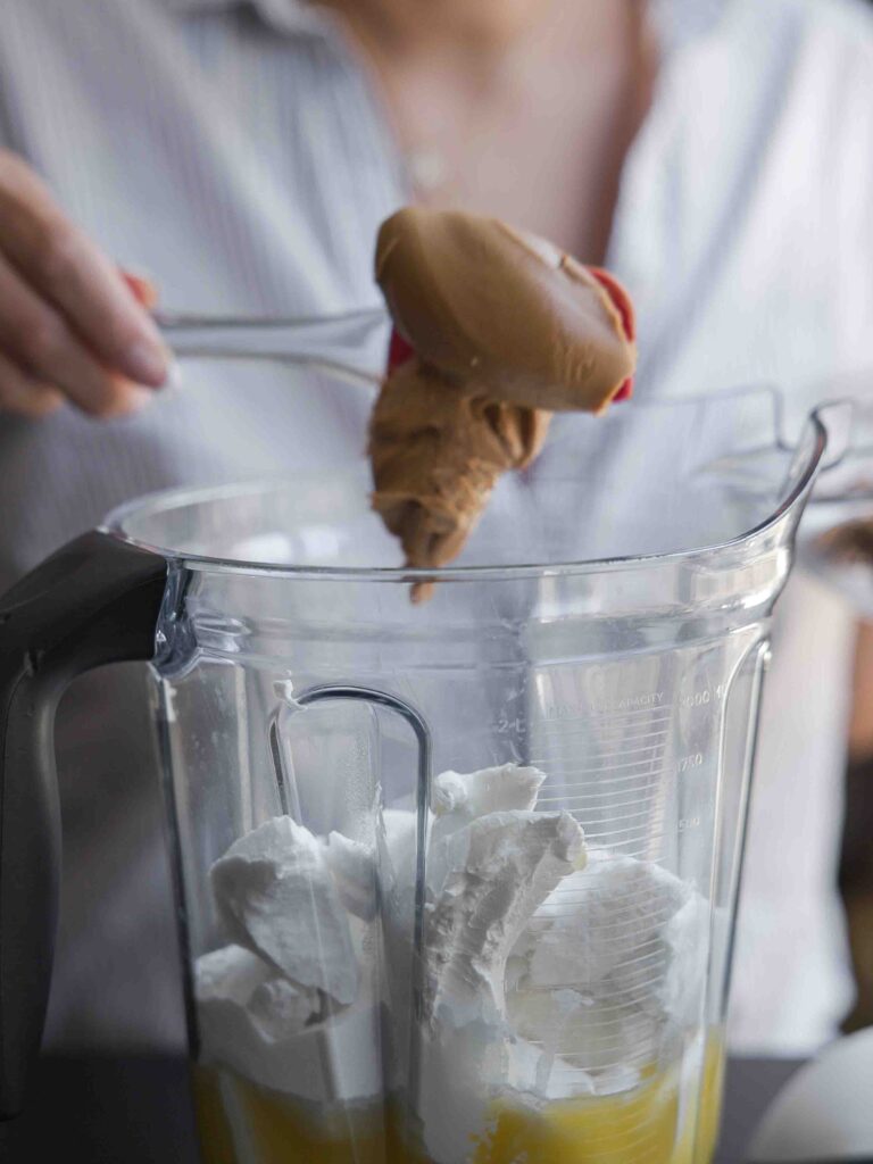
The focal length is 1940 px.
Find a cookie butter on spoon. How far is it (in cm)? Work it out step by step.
Position in the image: (482, 366)
Opposite edges: (416, 599), (531, 237)
Size in pixels = √((531 − 416)² + (599 − 237)²) = 380 px
Real size ≈ 9.8 cm
Depth = focal length × real size ÷ size in pixels = 1940 × 9.8 ÷ 380 = 50.0 cm
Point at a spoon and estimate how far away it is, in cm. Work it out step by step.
Position in the image: (285, 340)
Opposite edges: (159, 329), (388, 347)
Size in pixels = √((388 − 159)² + (347 − 329)²) = 230 px
Real size ≈ 7.3 cm
Depth = focal length × real size ÷ size in pixels = 1940 × 7.3 ÷ 230 = 61.6 cm
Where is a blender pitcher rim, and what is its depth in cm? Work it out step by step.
Position in the image: (431, 574)
Opposite edges: (99, 528), (809, 487)
Size in pixels = √((809 − 99)² + (528 − 487)²) = 711 px
Real size ≈ 16.7 cm
Depth = focal length × real size ÷ size in pixels = 1940 × 16.7 ÷ 711 = 45.6 cm
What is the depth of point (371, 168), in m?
0.810
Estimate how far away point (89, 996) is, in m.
0.755
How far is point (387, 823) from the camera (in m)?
0.466
